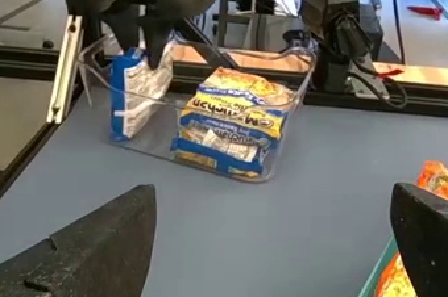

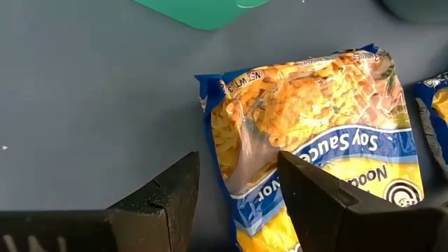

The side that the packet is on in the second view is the right.
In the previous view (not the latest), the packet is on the left.
